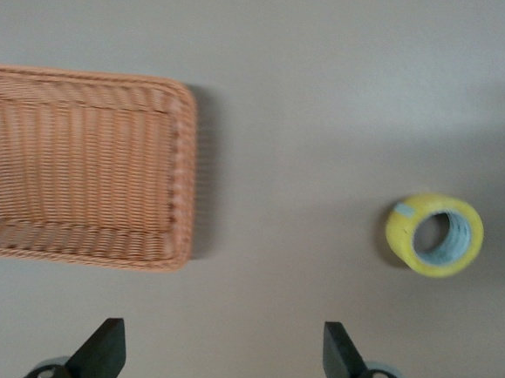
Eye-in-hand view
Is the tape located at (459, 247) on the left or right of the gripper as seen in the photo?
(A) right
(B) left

A

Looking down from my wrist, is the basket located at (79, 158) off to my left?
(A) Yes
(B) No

A

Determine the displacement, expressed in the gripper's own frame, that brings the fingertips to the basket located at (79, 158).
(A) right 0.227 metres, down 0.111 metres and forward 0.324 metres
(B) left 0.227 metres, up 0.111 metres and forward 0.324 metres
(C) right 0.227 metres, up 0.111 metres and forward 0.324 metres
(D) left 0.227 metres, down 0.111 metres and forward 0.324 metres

B

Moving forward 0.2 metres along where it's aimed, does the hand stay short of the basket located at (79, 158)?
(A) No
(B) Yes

B

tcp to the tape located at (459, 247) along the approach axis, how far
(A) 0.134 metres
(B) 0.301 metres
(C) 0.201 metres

B

